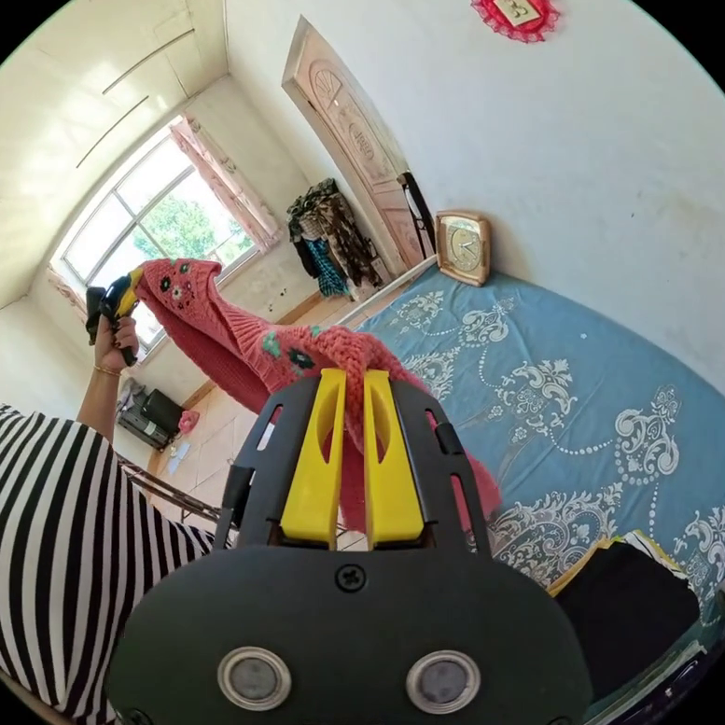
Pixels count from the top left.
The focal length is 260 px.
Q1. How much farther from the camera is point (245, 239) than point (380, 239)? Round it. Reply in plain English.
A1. Estimated 0.5m.

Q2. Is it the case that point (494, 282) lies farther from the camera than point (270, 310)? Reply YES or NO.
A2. NO

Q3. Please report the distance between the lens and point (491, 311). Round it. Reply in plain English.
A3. 1.1m.

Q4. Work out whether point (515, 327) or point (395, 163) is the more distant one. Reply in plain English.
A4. The more distant is point (395, 163).

